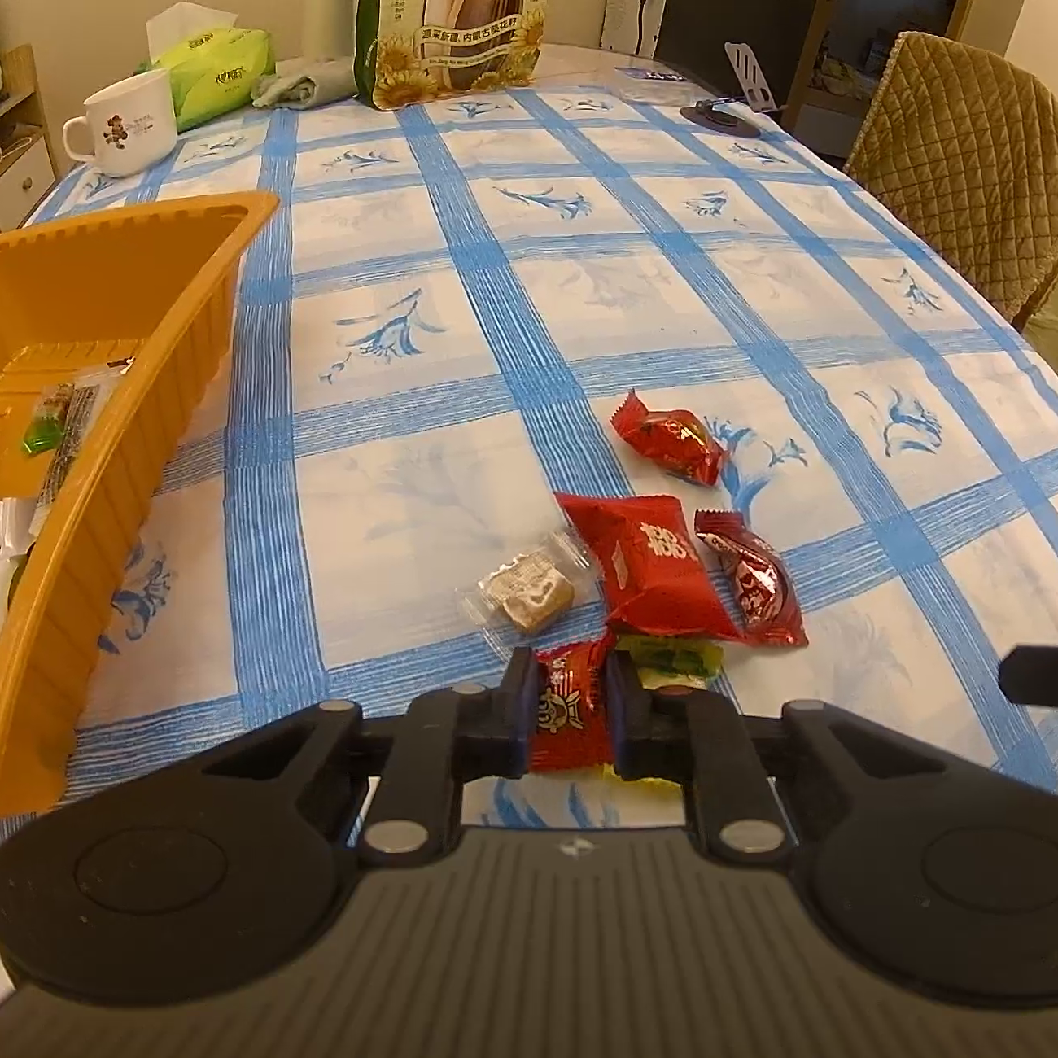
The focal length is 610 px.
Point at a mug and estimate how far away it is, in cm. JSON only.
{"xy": [127, 119], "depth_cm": 31.3}
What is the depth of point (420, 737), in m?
0.082
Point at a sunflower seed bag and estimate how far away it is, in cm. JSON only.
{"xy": [417, 49], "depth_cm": 40.6}
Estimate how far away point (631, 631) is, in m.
0.165
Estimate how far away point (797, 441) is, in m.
0.249
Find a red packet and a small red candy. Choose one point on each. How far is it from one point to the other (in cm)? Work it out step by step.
Red packet: pixel (656, 582), depth ≈ 16.4 cm
Small red candy: pixel (674, 439), depth ≈ 21.5 cm
Difference across the image ≈ 4.7 cm
Depth difference = 21.5 − 16.4 = 5.1 cm
Straight-line distance = √(difference across the image² + depth difference²) = √(4.7² + 5.1²) = 6.9 cm
